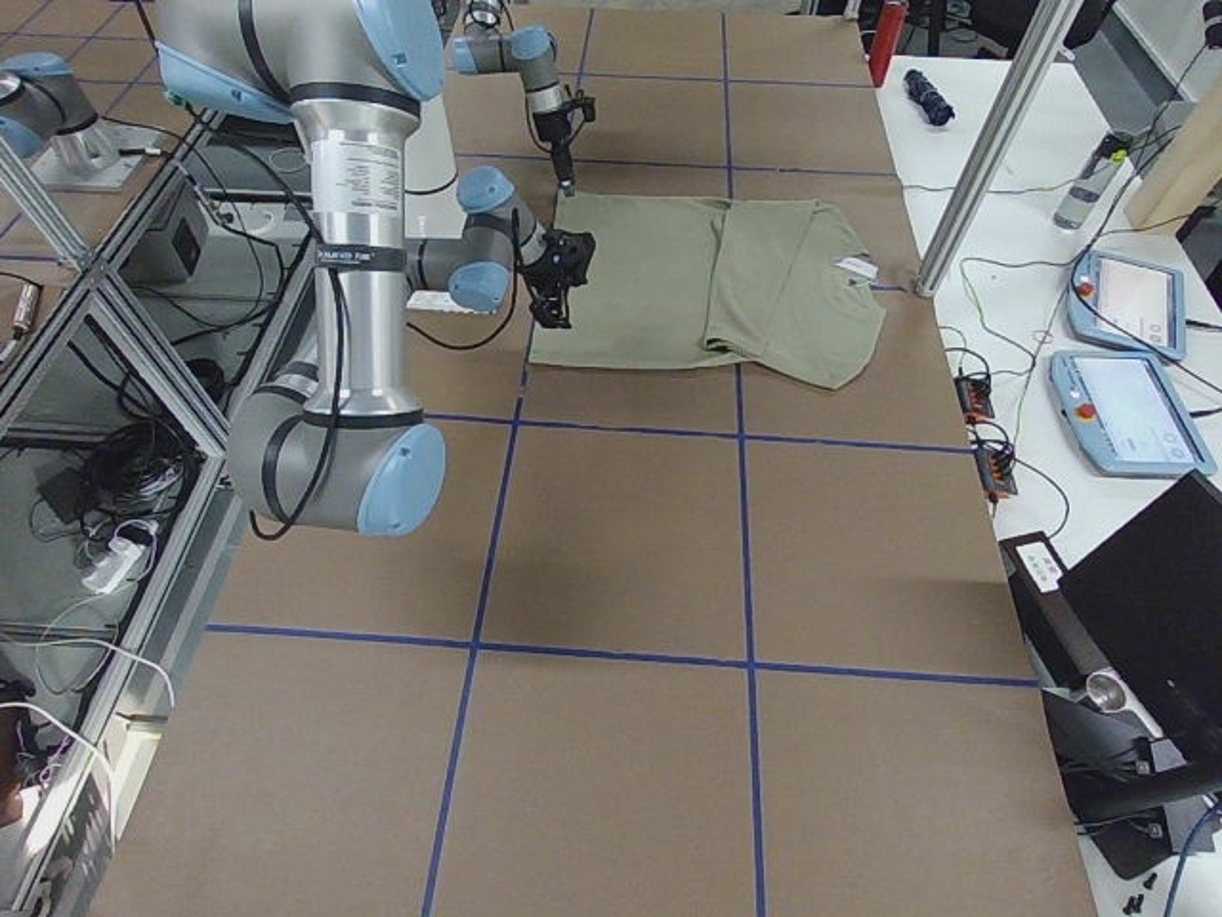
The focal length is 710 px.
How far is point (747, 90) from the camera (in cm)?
189.8
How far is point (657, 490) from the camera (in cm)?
117.2
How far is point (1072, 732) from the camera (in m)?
1.010
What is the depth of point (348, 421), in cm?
66.6
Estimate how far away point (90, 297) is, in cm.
153.8
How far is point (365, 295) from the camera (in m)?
0.663
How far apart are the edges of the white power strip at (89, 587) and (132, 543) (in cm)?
16.0
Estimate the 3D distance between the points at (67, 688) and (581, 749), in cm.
148.9
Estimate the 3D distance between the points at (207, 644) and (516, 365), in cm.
67.3
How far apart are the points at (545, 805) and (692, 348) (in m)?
0.822
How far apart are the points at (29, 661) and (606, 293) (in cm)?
165.2
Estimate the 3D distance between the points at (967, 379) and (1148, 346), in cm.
42.8
